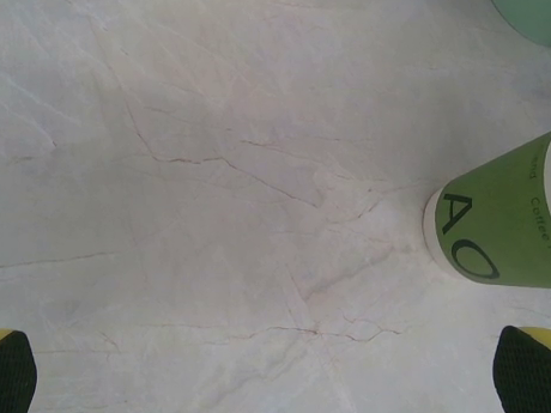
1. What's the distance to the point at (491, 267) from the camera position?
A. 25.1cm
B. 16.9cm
A
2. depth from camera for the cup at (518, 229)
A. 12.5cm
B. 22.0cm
B
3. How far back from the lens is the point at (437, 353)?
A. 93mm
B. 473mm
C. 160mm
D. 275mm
D
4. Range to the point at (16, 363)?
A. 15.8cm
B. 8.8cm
B
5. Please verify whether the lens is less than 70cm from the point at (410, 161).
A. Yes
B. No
A
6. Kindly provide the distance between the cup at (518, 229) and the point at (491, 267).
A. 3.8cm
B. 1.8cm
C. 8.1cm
A
